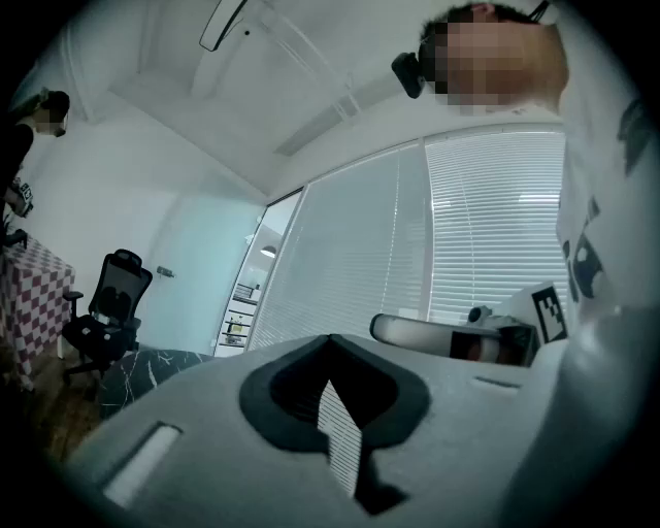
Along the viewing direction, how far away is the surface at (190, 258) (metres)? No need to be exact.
1.49m
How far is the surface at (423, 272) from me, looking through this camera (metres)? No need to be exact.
0.59m
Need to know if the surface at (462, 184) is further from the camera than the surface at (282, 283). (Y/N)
N
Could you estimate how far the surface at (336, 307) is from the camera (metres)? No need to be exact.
0.78m
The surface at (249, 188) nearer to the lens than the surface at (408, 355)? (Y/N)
N
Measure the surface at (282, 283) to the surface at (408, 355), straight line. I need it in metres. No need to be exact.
1.16m
